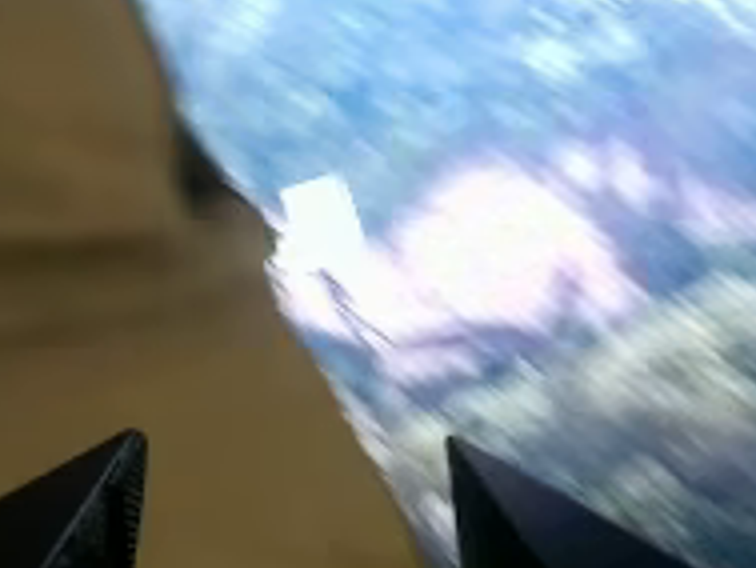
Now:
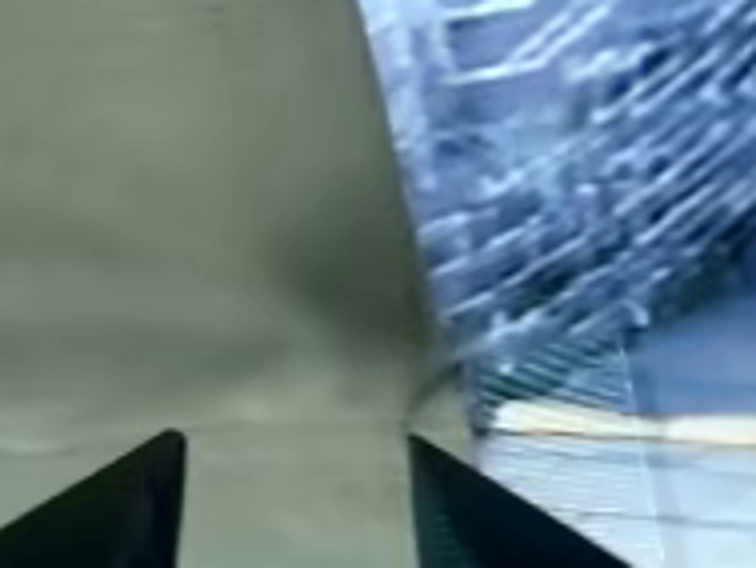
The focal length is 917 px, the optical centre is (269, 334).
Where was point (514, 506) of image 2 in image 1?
on the gripper
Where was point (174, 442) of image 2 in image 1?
on the gripper
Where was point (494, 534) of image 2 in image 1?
on the gripper
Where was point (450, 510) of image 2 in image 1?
on the gripper
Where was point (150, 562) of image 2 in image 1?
on the gripper
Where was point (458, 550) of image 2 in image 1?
on the gripper
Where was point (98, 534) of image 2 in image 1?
on the gripper
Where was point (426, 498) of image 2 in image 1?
on the gripper
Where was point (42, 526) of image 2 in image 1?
on the gripper
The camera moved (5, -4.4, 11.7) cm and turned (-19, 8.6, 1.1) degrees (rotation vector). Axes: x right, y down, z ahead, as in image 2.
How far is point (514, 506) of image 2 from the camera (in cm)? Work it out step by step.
Same point in image 1: it moves with the camera, so can't triangulate
Depth ≈ 13.3 cm
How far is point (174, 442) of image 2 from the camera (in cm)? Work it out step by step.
Same point in image 1: it moves with the camera, so can't triangulate
Depth ≈ 15.8 cm
